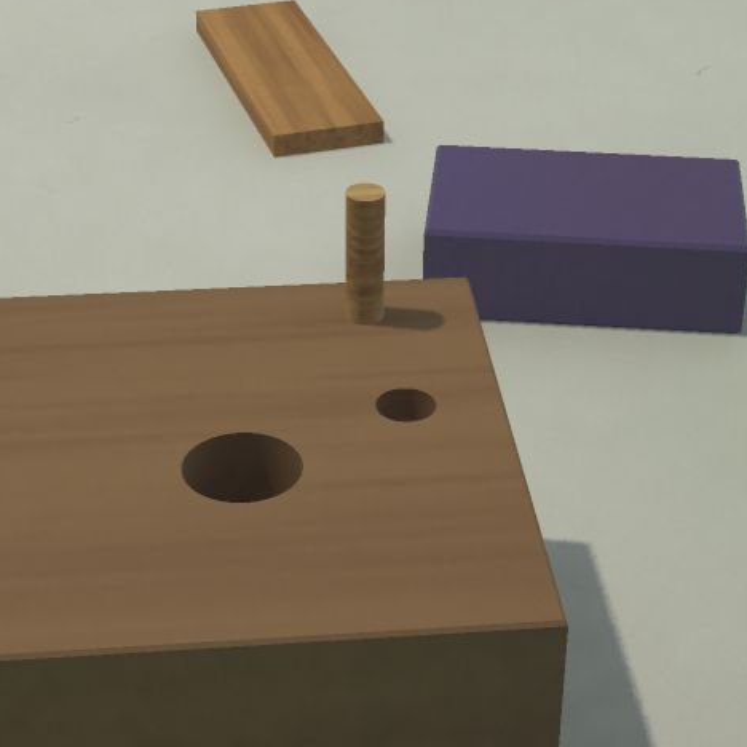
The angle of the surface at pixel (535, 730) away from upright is 0 deg.
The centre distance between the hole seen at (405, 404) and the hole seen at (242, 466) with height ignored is 2.4 cm.
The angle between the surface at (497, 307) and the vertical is 0 deg.
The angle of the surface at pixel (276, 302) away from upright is 90 deg.
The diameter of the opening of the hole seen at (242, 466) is 1.5 cm.
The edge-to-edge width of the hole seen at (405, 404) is 0.8 cm.
